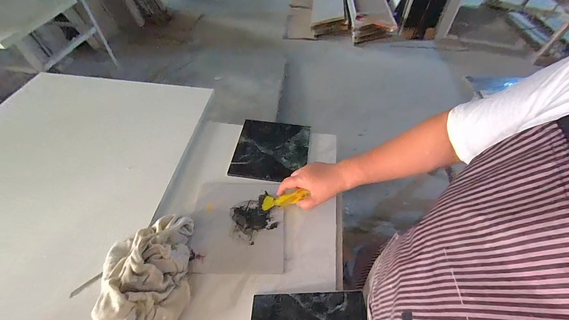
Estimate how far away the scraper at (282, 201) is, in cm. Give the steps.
Opposite edges: (261, 204), (308, 192)
Physical size ≈ 10.8 cm
Size in the image = sqrt((308 - 261)^2 + (204 - 192)^2) = 49 px
Focal length ≈ 240 px
Depth = focal length * physical size / size in the image = 240 * 10.8 / 49 = 52.9 cm
